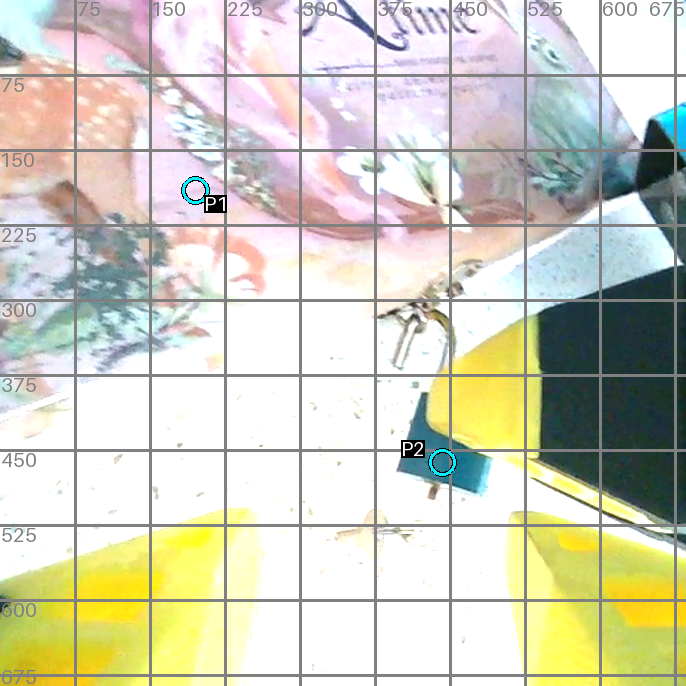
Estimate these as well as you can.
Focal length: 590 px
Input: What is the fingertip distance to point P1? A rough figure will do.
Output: 71 millimeters
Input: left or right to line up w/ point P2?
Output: right
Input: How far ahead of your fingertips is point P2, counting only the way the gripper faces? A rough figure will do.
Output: 54 millimeters
